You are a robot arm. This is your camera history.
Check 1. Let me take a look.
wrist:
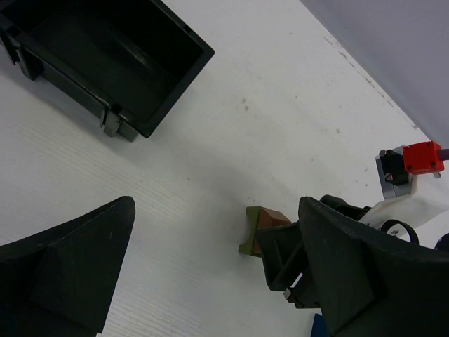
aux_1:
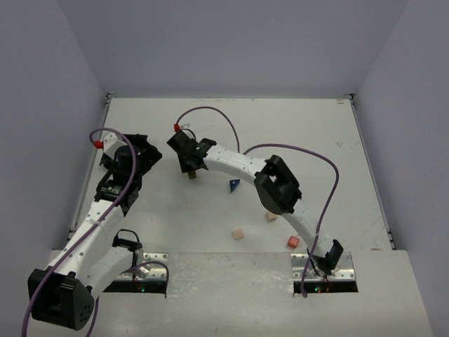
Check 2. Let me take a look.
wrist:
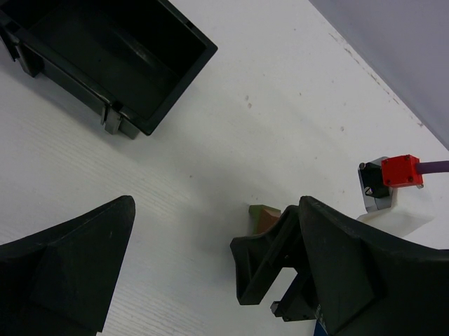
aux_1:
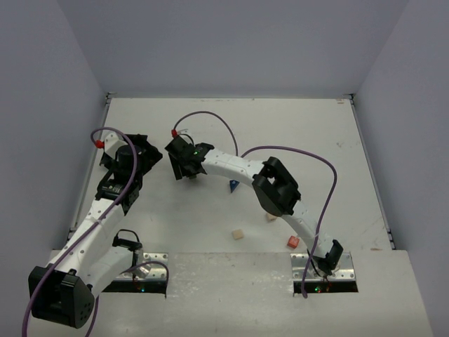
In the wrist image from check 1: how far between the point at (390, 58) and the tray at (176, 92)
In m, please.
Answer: 0.459 m
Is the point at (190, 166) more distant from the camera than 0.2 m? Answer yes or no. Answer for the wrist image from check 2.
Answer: yes
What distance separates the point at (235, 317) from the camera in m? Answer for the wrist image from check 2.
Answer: 0.326 m
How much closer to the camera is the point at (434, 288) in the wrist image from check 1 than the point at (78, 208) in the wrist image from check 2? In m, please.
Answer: 0.214 m
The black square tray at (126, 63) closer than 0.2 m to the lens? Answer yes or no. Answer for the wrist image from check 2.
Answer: no
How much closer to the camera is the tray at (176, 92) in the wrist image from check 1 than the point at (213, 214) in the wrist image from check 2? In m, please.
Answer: 0.075 m
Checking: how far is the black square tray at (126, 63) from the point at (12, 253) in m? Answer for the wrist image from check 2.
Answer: 0.282 m
